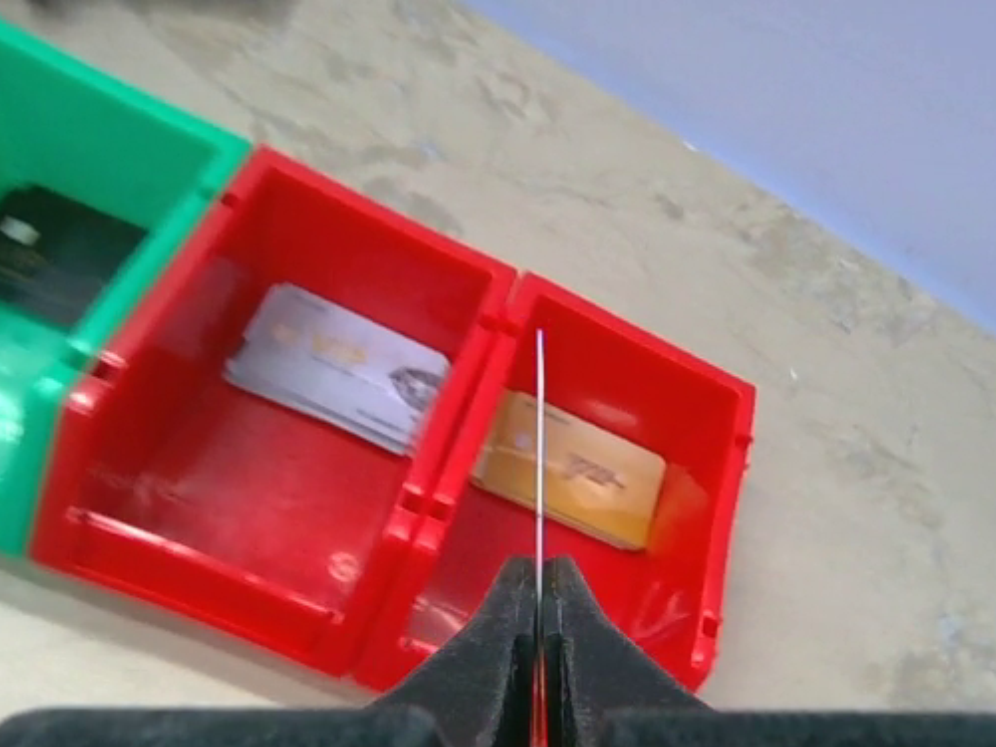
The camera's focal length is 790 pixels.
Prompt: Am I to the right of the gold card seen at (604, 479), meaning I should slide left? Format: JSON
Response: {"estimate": false}

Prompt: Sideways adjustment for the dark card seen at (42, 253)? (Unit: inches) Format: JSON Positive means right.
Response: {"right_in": -8.7}

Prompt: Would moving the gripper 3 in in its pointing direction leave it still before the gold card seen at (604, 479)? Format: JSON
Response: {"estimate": true}

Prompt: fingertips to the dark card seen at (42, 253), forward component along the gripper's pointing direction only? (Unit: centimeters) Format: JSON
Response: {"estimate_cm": 21.5}

